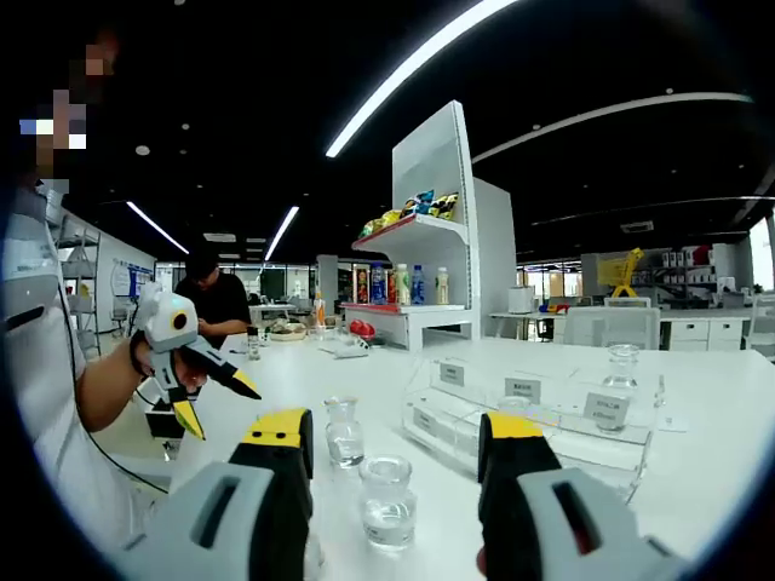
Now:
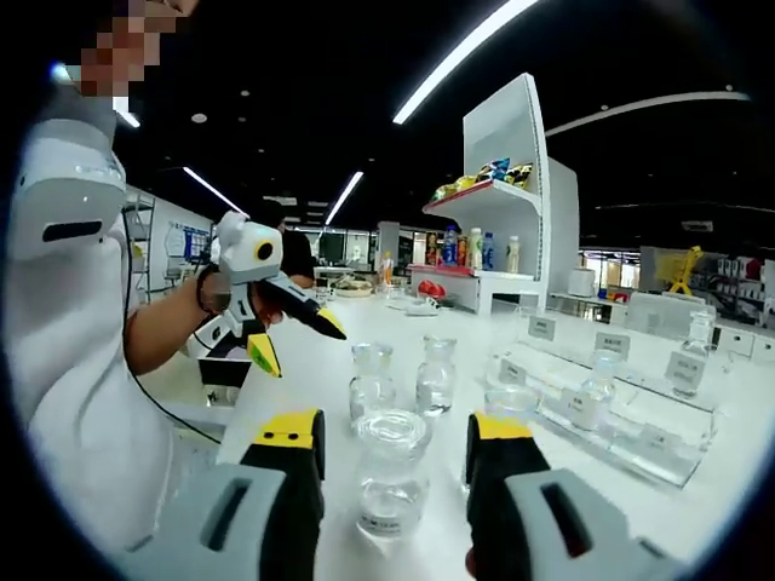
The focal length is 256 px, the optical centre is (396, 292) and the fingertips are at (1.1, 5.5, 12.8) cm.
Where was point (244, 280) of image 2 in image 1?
[165, 348]
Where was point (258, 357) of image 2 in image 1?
[184, 423]
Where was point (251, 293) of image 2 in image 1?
[174, 360]
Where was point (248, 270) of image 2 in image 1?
[168, 339]
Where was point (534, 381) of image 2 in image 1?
[446, 428]
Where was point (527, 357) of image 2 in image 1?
[439, 403]
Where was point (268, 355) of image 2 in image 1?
[191, 421]
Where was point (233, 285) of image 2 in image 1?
[156, 354]
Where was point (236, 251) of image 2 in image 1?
[155, 321]
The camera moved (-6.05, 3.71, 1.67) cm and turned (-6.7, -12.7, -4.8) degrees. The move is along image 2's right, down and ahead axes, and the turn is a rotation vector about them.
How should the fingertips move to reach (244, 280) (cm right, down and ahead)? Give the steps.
Match in image 1: (165, 348)
Lens distortion: too large to triangulate
Estimated depth ≈ 27.2 cm
Right of the camera ≈ -18.7 cm
Down from the camera ≈ -1.4 cm
Offset = (right, down, depth) - fingertips = (-18.7, -1.4, 27.2) - (1.1, 5.5, 12.8) = (-19.8, -6.9, 14.4) cm
Between the fingers? no
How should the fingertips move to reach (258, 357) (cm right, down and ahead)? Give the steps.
Match in image 1: (184, 423)
Lens distortion: too large to triangulate
Estimated depth ≈ 22.3 cm
Right of the camera ≈ -13.8 cm
Down from the camera ≈ 6.6 cm
Offset = (right, down, depth) - fingertips = (-13.8, 6.6, 22.3) - (1.1, 5.5, 12.8) = (-14.9, 1.1, 9.5) cm
Between the fingers? no
